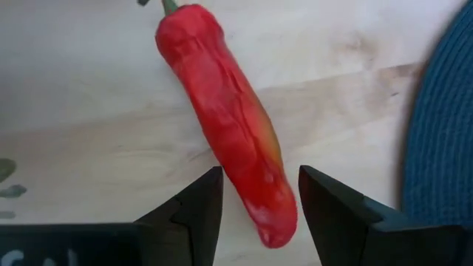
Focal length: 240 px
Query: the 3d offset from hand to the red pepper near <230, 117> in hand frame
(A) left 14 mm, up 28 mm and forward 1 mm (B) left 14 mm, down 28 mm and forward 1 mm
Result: (A)
